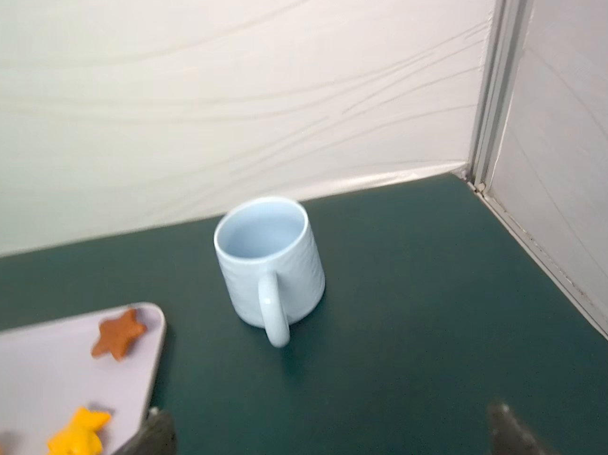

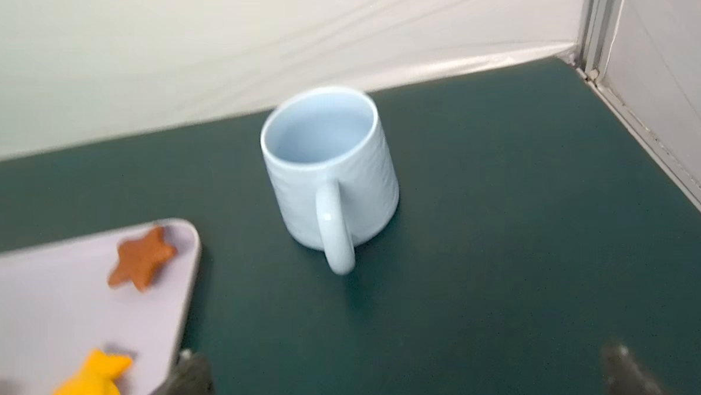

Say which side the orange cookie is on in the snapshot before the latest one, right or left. left
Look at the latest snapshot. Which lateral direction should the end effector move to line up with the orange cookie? left
